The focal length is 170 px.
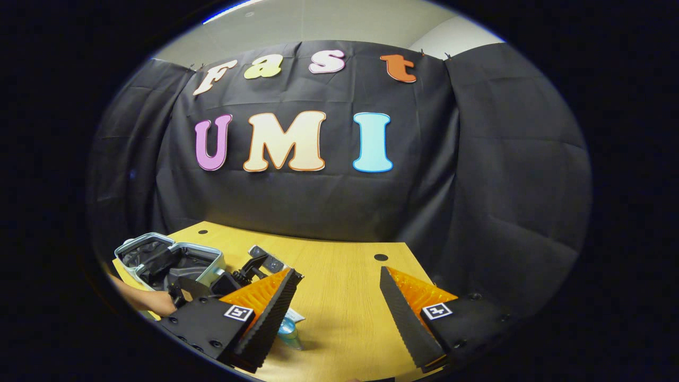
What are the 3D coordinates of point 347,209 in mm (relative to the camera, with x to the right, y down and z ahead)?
(36, 68, 737)

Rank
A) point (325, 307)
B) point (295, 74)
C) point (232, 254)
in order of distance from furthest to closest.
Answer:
point (295, 74) > point (232, 254) > point (325, 307)

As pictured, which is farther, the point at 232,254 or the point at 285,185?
the point at 285,185

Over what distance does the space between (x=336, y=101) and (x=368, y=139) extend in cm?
25.6

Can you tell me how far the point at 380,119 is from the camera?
26.74 inches

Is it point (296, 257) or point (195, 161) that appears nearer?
point (296, 257)

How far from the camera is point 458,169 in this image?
0.684 metres

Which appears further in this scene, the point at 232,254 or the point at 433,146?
the point at 433,146

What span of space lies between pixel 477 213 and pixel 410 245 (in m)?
0.387

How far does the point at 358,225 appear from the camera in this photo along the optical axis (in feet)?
2.471

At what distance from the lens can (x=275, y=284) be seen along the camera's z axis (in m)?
0.111

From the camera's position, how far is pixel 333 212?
2.428 feet

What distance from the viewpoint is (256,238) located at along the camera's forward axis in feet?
2.212

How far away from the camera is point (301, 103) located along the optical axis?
0.659 metres

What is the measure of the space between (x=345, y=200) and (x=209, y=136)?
80.7cm

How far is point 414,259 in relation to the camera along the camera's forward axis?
1.915 ft

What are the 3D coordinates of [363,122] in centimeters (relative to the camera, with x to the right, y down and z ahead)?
(11.0, -37.0, 68.4)

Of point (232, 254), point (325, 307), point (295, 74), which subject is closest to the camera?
point (325, 307)

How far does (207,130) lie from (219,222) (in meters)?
0.568

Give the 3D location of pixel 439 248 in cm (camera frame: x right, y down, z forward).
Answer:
(55.8, 33.0, 77.9)

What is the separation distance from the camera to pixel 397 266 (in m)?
0.545

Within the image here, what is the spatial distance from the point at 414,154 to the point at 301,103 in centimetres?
58.0

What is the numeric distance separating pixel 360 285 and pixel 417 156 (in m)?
0.634
